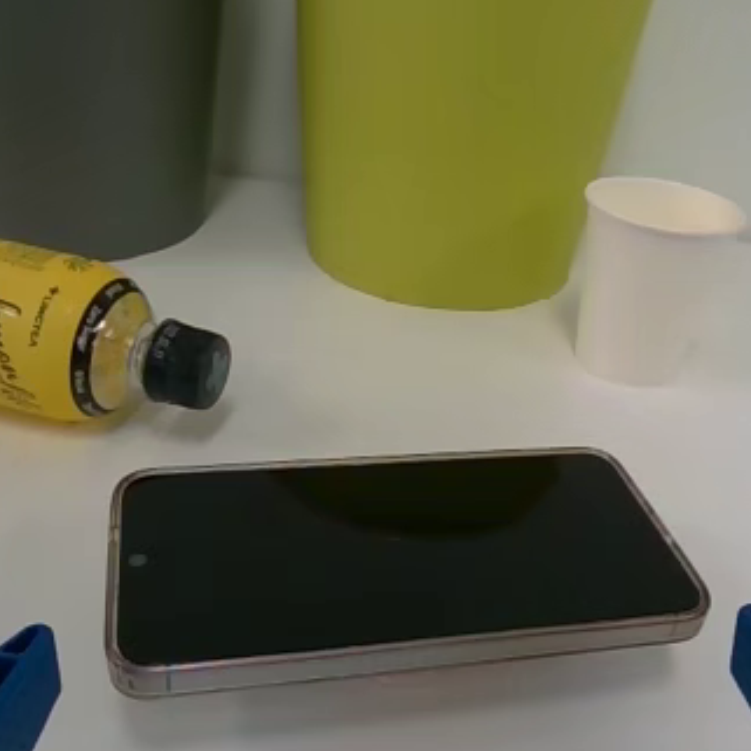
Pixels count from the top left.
[request] From the camera's view, does putting your hand on the right side of the black phone and pushing move the black phone toward the yellow-labelled plastic bottle at (3, 319)?
[reply] Yes
[request] To slide the gray bin at (45, 1) toward the centre of the photo, which side of it should I push, left or right?
[reply] Left
[request] If the photo were rotated 90 degrees clockwise, which would be further right: the black phone or the yellow-labelled plastic bottle at (3, 319)?
[reply] The yellow-labelled plastic bottle
[request] If arms enter from the left and right edges of the photo and the nearer arm always does the grasp, should the right arm take the yellow-labelled plastic bottle at (3, 319)?
[reply] No
